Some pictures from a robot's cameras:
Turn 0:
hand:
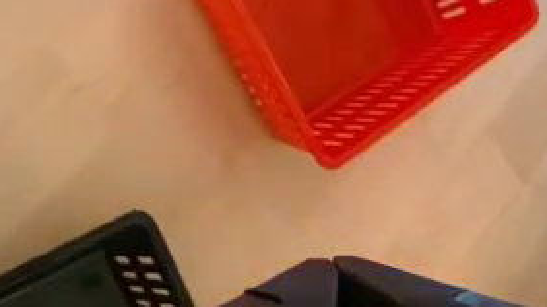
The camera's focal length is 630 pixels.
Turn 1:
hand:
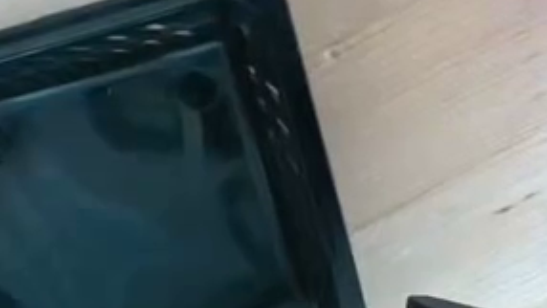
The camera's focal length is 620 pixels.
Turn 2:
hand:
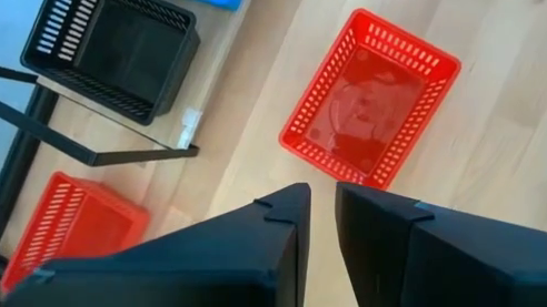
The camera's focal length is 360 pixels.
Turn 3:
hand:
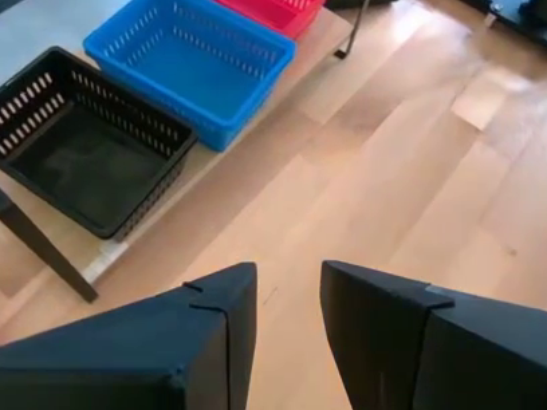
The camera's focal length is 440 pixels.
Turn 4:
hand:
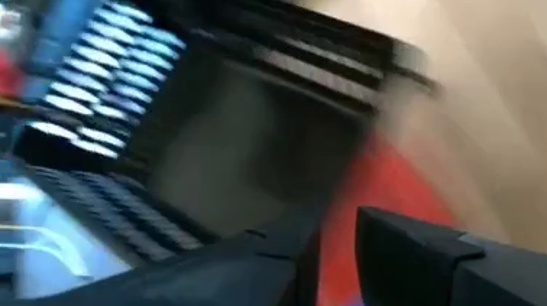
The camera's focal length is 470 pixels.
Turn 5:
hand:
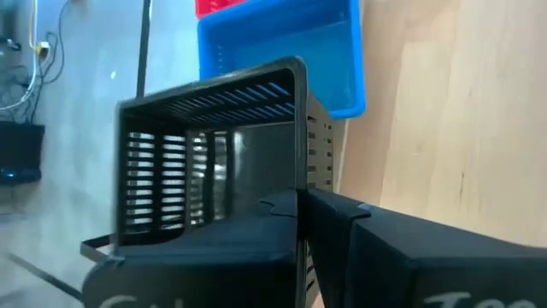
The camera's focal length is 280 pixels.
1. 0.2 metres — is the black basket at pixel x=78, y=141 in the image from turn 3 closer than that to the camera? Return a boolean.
False
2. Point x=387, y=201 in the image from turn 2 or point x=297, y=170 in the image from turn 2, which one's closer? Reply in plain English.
Weighing point x=297, y=170 in the image from turn 2 against point x=387, y=201 in the image from turn 2 for camera distance, the nearer is point x=387, y=201 in the image from turn 2.
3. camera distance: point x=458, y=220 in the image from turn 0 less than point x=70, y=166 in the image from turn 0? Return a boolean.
False
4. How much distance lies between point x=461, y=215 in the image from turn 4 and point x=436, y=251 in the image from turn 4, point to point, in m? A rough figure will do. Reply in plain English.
The straight-line distance between point x=461, y=215 in the image from turn 4 and point x=436, y=251 in the image from turn 4 is 0.33 metres.
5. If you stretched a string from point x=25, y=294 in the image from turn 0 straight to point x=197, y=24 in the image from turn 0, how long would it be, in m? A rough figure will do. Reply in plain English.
In the real scene, point x=25, y=294 in the image from turn 0 and point x=197, y=24 in the image from turn 0 are separated by 0.15 metres, point to point.
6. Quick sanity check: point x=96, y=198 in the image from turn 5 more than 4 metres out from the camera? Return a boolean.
False
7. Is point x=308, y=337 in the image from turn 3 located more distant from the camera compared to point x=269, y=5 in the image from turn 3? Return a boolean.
False
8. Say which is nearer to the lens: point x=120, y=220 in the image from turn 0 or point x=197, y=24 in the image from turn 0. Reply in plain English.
From the camera's viewpoint, the closer of point x=120, y=220 in the image from turn 0 and point x=197, y=24 in the image from turn 0 is point x=120, y=220 in the image from turn 0.
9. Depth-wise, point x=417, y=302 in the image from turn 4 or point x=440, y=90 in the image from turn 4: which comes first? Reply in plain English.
In the comparison between point x=417, y=302 in the image from turn 4 and point x=440, y=90 in the image from turn 4, the closer to the camera is point x=417, y=302 in the image from turn 4.
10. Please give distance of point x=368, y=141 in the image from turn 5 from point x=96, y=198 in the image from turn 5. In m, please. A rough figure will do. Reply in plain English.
The actual distance between point x=368, y=141 in the image from turn 5 and point x=96, y=198 in the image from turn 5 is close to 1.95 metres.
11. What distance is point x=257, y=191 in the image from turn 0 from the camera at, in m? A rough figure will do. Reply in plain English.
From the lens, point x=257, y=191 in the image from turn 0 is about 0.33 metres away.
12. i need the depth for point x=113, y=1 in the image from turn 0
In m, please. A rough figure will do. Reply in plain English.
Point x=113, y=1 in the image from turn 0 appears at a camera distance of 0.30 metres.
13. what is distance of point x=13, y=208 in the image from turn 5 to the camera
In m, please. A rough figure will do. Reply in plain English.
Point x=13, y=208 in the image from turn 5 is at a depth of 2.23 metres.
